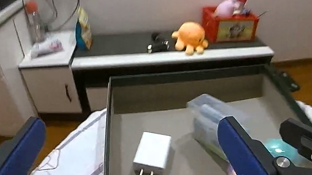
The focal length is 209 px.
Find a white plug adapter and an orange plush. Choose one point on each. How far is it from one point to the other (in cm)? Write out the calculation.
White plug adapter: pixel (153, 151), depth ≈ 23.7 cm
Orange plush: pixel (191, 36), depth ≈ 105.6 cm
Gap in the image plane ≈ 37.2 cm
Depth gap = 105.6 − 23.7 = 81.9 cm
Straight-line distance = √(gap in the image plane² + depth gap²) = √(37.2² + 81.9²) = 90.0 cm
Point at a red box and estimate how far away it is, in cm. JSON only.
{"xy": [230, 25], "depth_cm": 111.3}
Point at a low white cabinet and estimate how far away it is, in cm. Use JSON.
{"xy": [168, 55], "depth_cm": 106.4}
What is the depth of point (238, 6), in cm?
114.6
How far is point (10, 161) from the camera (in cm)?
6.7
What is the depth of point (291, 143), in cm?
10.1
